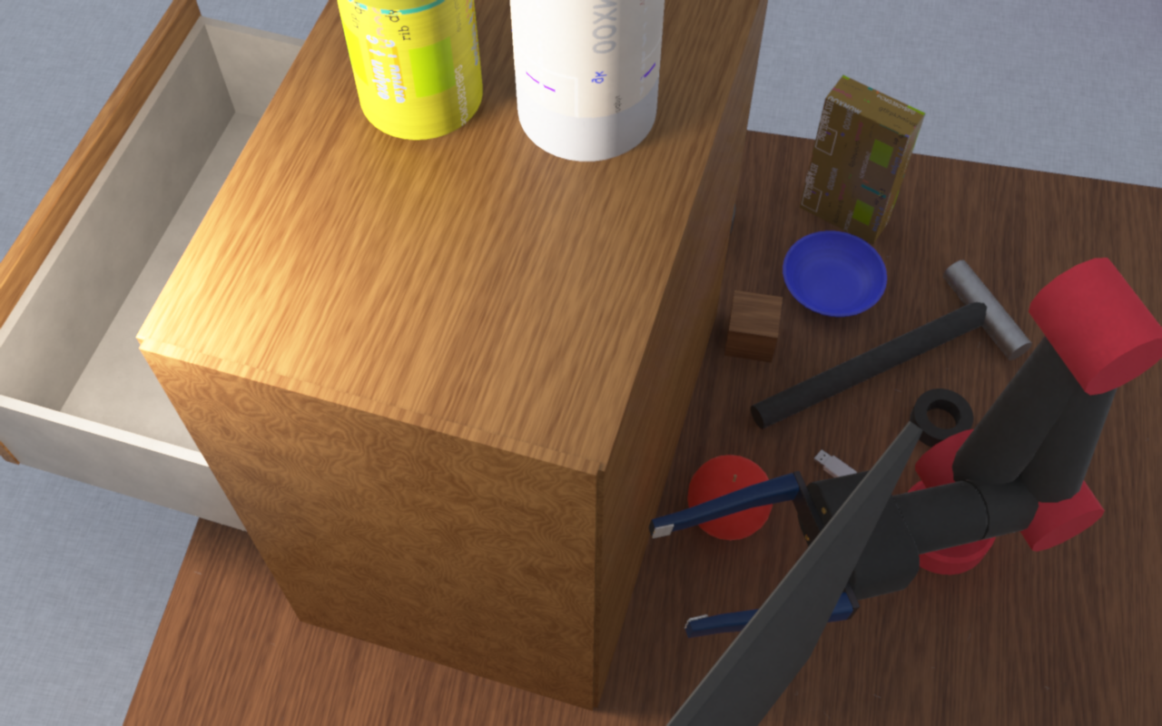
For this image, determine the depth of the hammer located at (904, 348). (in m)
Answer:
Maybe 1.23 m.
distance camera the box located at (860, 158)
(in m)
Answer:
It's 1.23 m away.
Camera-to-pixel (852, 289) range (m)?
Answer:
I'd estimate 1.29 m.
Tell me how much more distant the bowl located at (834, 273) is than pixel (703, 297). (in m)
Answer:
by 0.26 m
How far into the scene is the plug located at (832, 465), counting from the camera (m)?
Answer:
1.18 m.
Tell me how far into the scene pixel (103, 495) sits, measured from the camera. (in m)
Answer:
Maybe 1.91 m.
